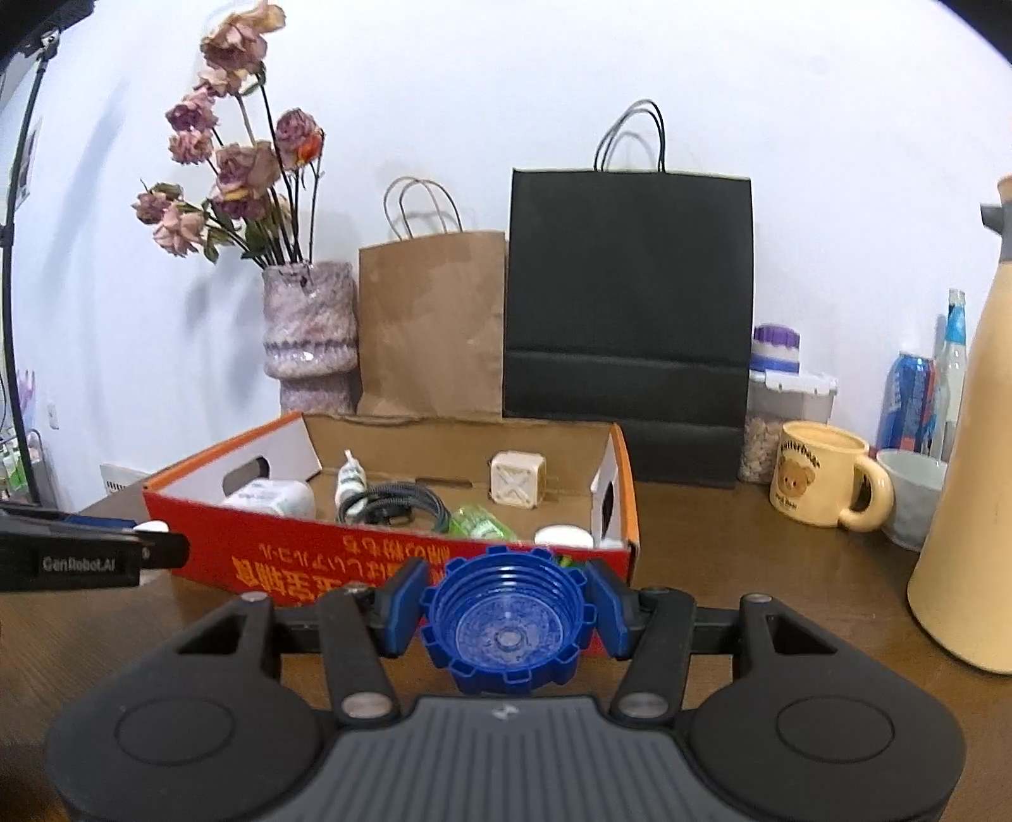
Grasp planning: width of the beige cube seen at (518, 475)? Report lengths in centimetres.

around 4.7 cm

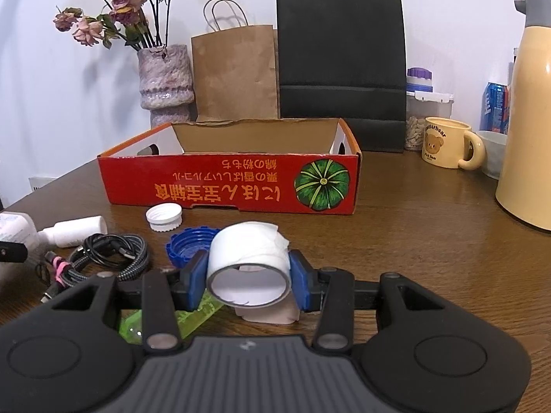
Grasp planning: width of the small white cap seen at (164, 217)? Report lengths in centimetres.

around 3.8 cm

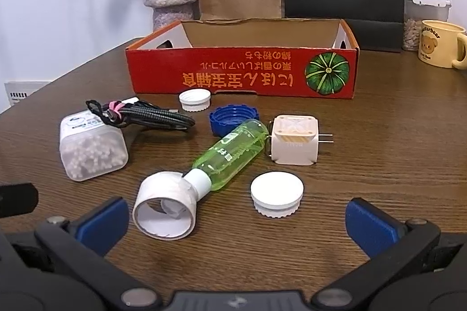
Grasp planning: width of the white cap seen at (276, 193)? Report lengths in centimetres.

around 3.9 cm

